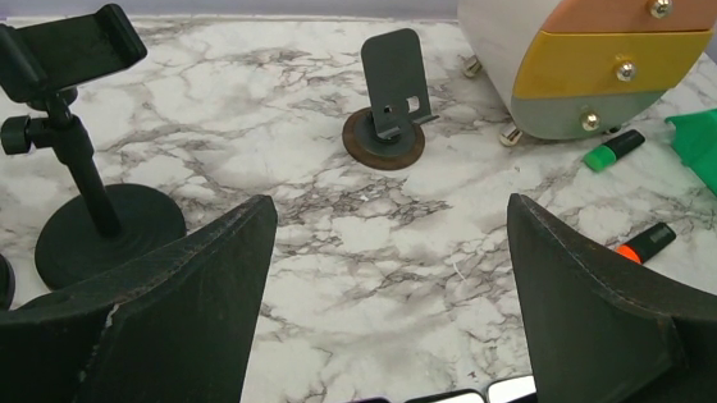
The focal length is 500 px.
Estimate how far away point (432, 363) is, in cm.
41.4
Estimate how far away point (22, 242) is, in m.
0.415
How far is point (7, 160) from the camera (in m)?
0.464
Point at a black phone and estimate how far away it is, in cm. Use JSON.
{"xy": [514, 398], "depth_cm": 40.0}
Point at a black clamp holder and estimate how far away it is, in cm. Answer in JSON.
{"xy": [112, 225], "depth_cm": 40.7}
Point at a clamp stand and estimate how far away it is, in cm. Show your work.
Pixel: (382, 136)
Opposite edges: (379, 169), (410, 29)
Size in pixels = √((410 - 379)² + (169 - 29)²) = 143 px
Physical size ≈ 15.2 cm
Distance = focal length × physical size / size in pixels = 500 × 15.2 / 143 = 53.1 cm
